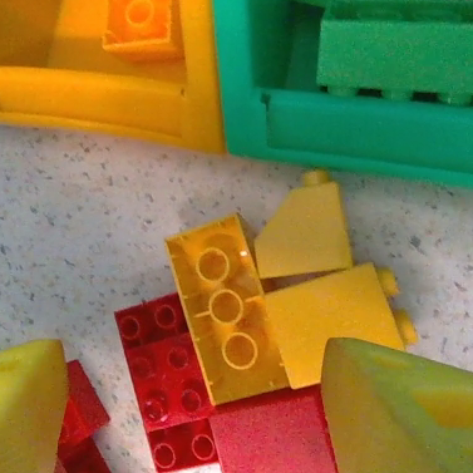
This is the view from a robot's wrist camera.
1. If one sentence says the yellow bin at (65, 20) is not left of centre and another says the yellow bin at (65, 20) is not right of centre, which sentence is wrong, the second or the first?
The first.
2. Should a planner that only sees the left half of the picture be able to grasp the yellow bin at (65, 20)?
Yes.
